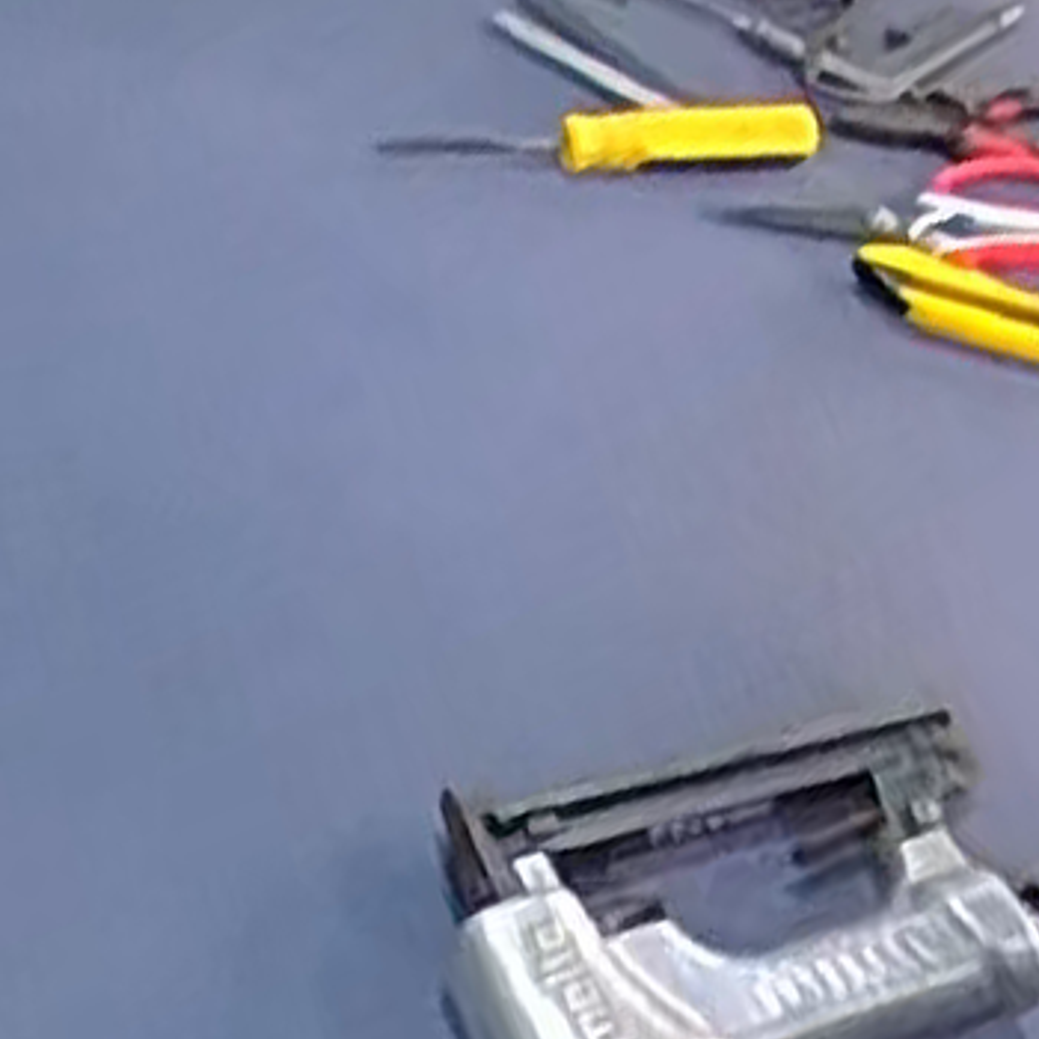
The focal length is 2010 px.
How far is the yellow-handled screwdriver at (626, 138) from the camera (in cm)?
87.0
